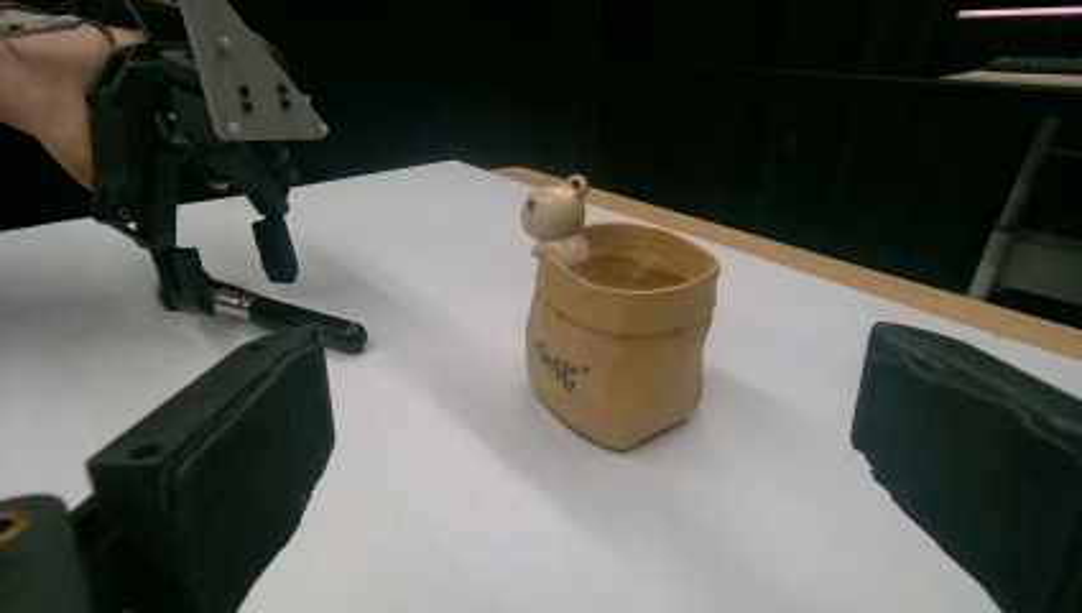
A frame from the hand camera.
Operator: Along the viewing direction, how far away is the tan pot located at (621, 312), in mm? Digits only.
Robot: 206
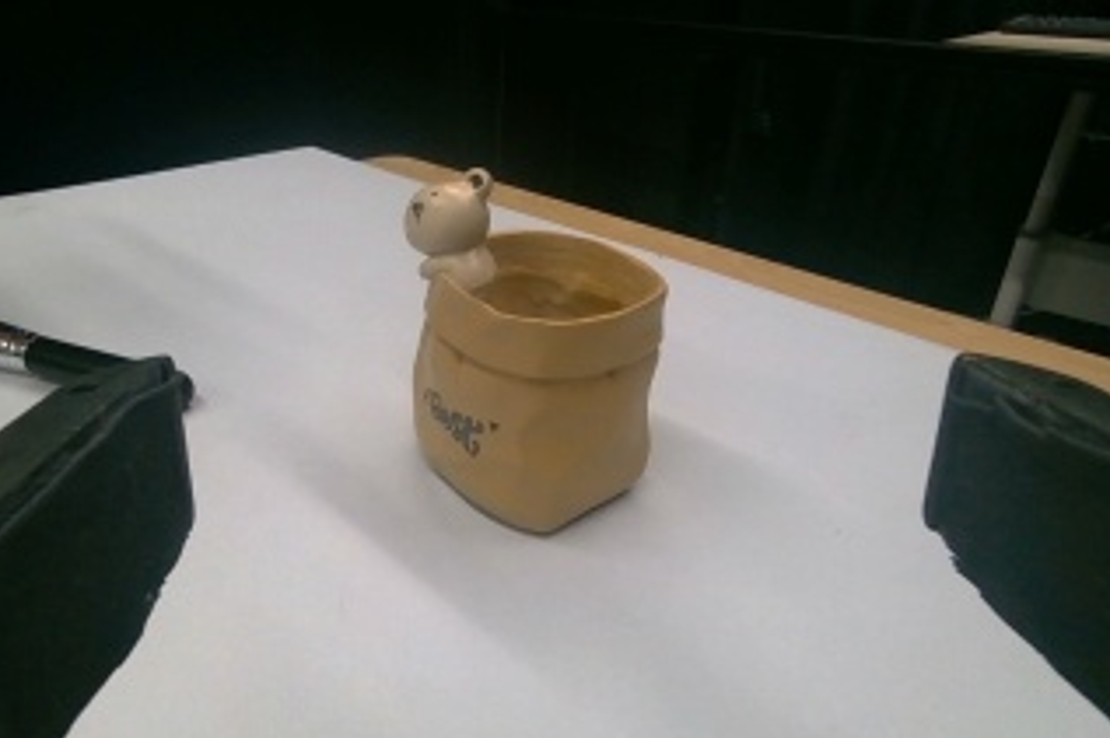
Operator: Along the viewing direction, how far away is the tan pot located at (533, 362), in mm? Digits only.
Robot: 216
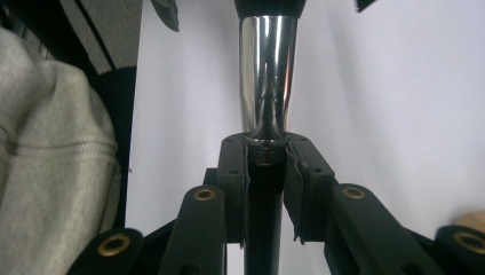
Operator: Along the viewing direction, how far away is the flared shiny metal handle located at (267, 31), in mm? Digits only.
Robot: 79
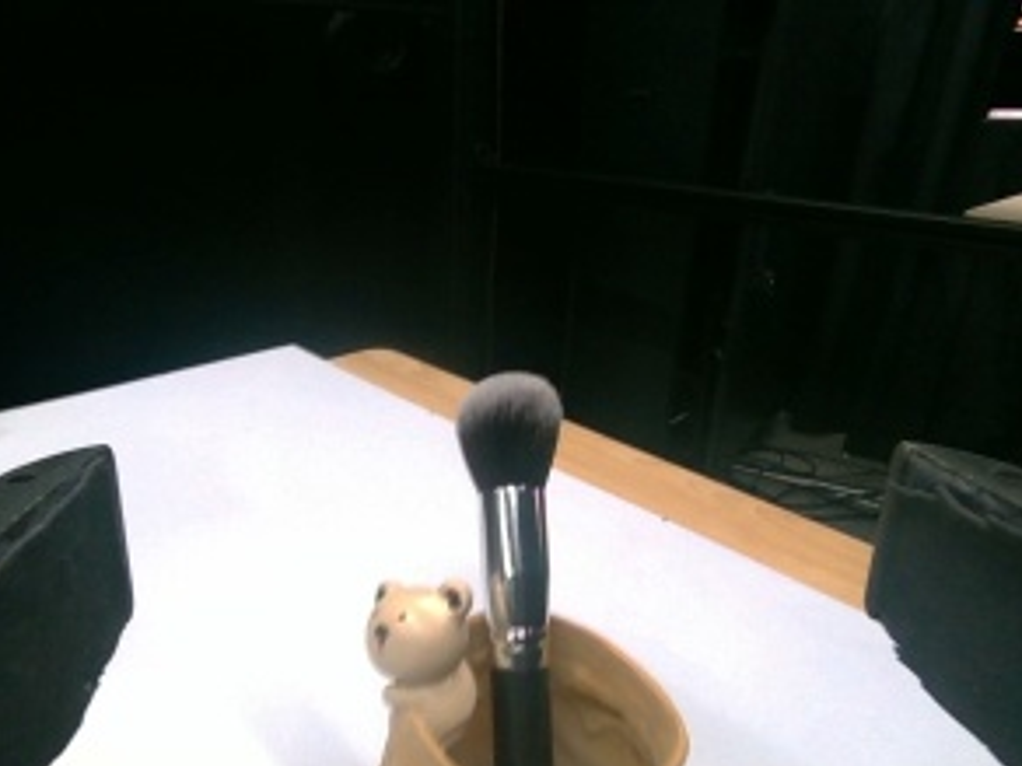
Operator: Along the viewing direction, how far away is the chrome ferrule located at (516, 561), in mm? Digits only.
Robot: 214
